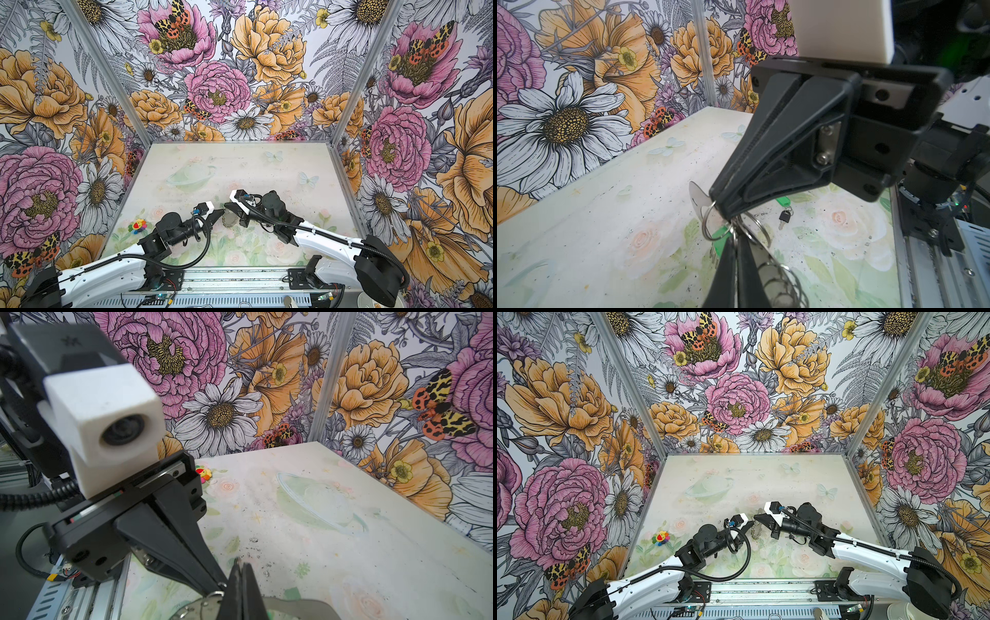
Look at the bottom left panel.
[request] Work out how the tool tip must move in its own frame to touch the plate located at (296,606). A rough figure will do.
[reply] 3 inches to the right, then 9 inches down, then 4 inches forward
